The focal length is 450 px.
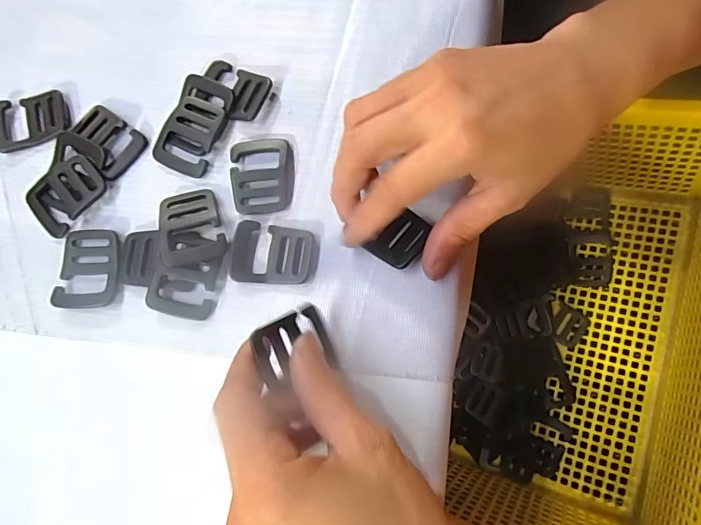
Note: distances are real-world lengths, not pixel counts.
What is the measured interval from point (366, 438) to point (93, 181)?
8.09 inches

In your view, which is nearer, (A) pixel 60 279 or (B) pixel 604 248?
(A) pixel 60 279

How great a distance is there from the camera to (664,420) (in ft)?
1.007

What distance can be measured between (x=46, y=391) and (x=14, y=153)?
0.138m

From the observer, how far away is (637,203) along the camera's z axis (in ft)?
1.178

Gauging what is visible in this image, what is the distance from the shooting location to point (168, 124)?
263mm

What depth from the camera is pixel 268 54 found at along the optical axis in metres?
0.274

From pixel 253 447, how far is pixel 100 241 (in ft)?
0.529

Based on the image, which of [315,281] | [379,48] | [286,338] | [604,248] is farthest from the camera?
[604,248]

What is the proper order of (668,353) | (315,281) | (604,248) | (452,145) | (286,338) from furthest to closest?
(604,248) → (668,353) → (315,281) → (286,338) → (452,145)

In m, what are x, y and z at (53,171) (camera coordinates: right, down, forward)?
(-0.164, -0.050, 0.264)

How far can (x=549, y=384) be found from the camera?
35.8 centimetres

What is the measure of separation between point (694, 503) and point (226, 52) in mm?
372

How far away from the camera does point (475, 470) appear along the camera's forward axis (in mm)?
360

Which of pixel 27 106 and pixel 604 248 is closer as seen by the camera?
pixel 27 106

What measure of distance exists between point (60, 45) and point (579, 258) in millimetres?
398

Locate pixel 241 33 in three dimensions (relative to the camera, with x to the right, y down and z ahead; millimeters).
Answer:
(-65, -139, 280)

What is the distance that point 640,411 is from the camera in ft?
1.073

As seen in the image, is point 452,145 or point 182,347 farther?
point 182,347

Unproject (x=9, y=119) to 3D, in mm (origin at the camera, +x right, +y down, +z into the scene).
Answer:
(-199, -84, 281)

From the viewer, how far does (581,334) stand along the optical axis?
35.6cm

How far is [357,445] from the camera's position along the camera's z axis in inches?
6.59

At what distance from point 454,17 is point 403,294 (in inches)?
6.65
